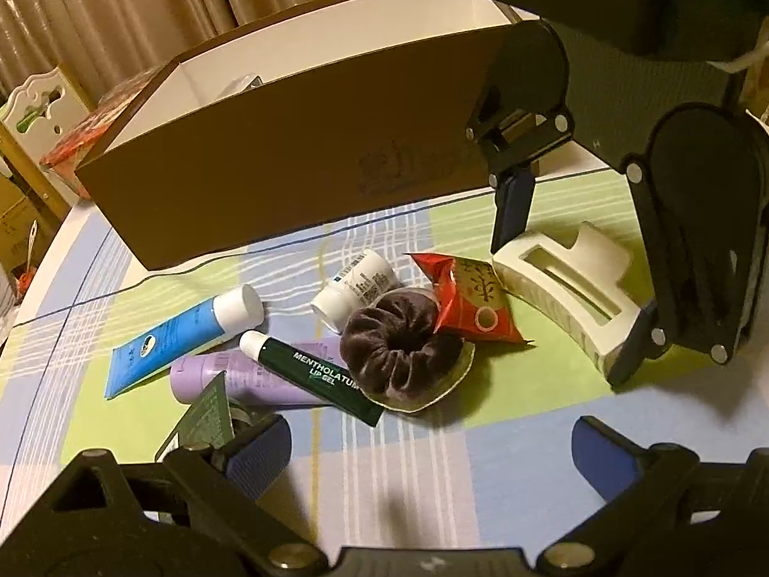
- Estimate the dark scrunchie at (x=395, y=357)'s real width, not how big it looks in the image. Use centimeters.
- Approximately 4.7 centimeters.
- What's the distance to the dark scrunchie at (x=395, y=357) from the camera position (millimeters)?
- Approximately 205 millimeters.
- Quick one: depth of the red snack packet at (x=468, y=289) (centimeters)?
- Approximately 22.7 centimeters.
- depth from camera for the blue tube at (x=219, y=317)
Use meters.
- Approximately 0.265 meters.
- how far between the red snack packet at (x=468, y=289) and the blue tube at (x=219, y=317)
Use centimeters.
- Approximately 15.2 centimeters.
